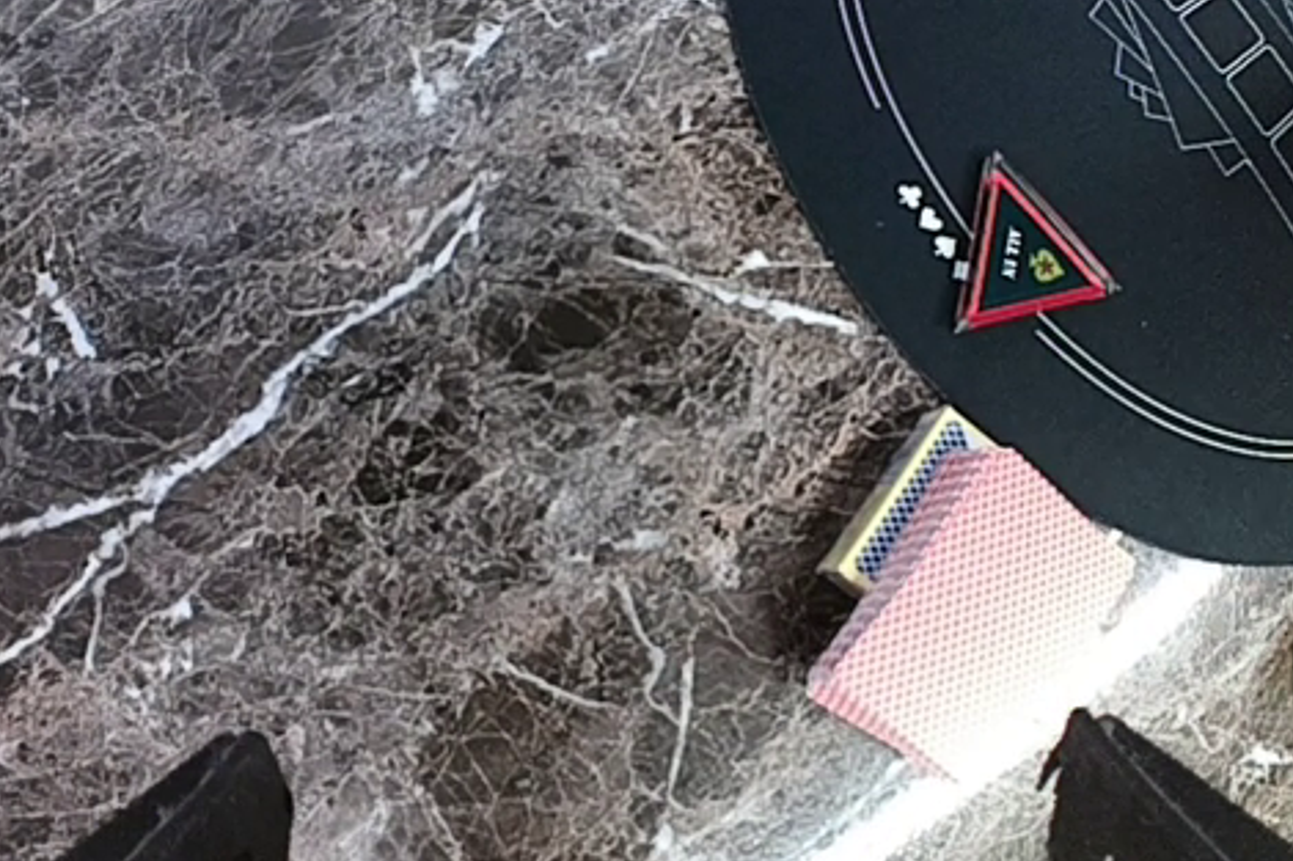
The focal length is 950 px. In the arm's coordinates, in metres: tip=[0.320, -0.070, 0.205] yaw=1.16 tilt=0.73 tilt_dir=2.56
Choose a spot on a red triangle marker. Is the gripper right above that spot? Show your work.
Red triangle marker: pixel (1035, 268)
Going straight down, the gripper lands at: (575, 657)
Error right in the picture ≈ 0.165 m
Error up in the picture ≈ 0.127 m
Picture right, in the arm's axes = (cos(yaw), sin(yaw)) = (cos(1.16), sin(1.16)) = (0.399, 0.917)
Picture up, in the arm's axes = (-sin(yaw), cos(yaw)) = (-0.917, 0.399)
Move = error right × picture right + error up × picture up = 0.165 × (0.399, 0.917) + 0.127 × (-0.917, 0.399) = (-0.051, 0.202) m
New position = tip + move = (0.320, -0.070) + (-0.051, 0.202) = (0.269, 0.132) m
Distance to move = √((-0.051)² + 0.202²) = 0.208 m
Lined up (within 0.02 m)? 0.208 ≥ 0.02, so no
